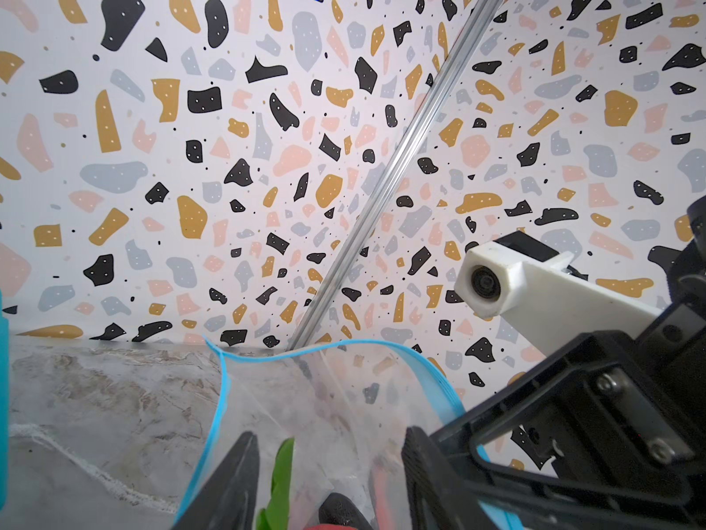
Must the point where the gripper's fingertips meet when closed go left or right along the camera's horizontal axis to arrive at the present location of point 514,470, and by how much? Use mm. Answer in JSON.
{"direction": "right", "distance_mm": 59}

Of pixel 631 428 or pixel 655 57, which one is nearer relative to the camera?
pixel 631 428

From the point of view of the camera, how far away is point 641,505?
3.33 inches

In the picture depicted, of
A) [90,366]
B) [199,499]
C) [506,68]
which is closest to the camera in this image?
[199,499]

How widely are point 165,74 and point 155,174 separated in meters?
0.11

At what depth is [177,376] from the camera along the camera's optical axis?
15.31 inches

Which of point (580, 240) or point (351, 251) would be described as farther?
point (351, 251)

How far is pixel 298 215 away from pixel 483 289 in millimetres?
422

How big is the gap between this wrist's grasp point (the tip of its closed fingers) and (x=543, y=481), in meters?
0.07

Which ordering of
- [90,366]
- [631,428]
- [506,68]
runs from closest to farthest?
[631,428] → [90,366] → [506,68]

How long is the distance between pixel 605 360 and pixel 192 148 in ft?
1.44

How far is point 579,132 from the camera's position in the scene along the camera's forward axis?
21.14 inches

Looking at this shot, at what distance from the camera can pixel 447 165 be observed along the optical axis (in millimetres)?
627

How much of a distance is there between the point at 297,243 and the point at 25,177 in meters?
0.37

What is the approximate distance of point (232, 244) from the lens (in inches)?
18.76

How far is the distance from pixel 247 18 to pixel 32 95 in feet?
0.79

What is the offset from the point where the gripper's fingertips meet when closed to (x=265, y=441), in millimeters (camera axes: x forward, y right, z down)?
(297, -112, 170)

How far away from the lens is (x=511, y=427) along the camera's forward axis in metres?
0.11

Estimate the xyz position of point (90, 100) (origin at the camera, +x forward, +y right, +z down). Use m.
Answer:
(0.295, -0.273, -0.159)

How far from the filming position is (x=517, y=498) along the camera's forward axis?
0.295ft

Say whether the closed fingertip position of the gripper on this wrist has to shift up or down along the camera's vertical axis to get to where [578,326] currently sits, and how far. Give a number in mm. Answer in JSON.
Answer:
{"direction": "up", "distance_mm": 27}

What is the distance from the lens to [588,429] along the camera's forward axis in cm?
11.0

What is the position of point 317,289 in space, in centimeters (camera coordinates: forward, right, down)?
(67.2, -8.5, 5.4)

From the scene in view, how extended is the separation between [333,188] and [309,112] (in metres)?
0.14

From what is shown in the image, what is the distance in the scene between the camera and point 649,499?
85 mm

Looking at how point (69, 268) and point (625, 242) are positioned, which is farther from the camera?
point (625, 242)

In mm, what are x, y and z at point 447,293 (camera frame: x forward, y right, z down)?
(569, 172, 53)
